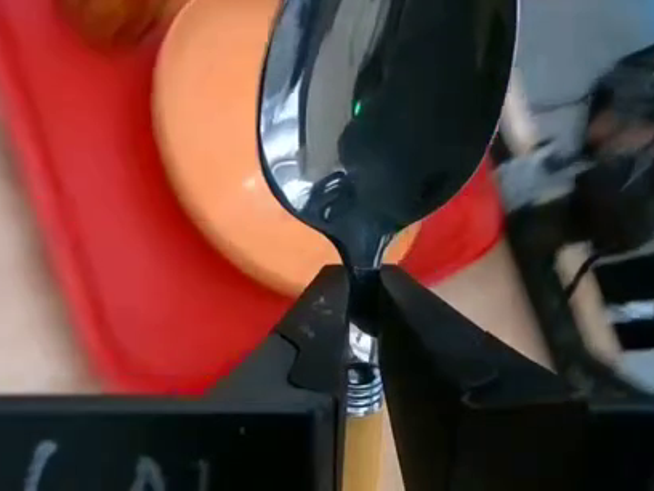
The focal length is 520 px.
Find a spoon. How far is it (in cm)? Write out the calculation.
Pixel: (393, 44)
Edge pixels: (261, 80), (491, 137)
Span in pixels = √((491 - 261)² + (137 - 80)²) = 237 px
Physical span ≈ 4.8 cm
Distance = focal length · physical span / span in pixels = 520 · 4.8 / 237 = 10.5 cm
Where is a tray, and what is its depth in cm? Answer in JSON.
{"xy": [172, 315], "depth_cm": 31.6}
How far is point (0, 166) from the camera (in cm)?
28.0
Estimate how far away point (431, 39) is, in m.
0.102
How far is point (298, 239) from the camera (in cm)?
38.3
